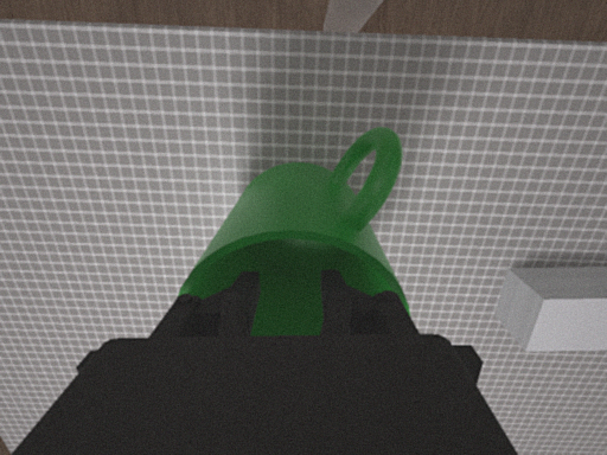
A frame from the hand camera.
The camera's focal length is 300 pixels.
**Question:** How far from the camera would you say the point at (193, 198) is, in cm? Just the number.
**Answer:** 20.0

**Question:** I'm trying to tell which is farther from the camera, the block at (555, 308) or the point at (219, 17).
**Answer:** point at (219, 17)

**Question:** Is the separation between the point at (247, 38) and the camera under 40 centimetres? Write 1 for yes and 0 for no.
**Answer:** 1

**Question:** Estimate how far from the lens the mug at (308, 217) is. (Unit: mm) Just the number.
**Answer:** 104

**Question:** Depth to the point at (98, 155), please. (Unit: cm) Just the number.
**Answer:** 18.9

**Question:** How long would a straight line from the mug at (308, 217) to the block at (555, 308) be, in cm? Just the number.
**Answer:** 18.7

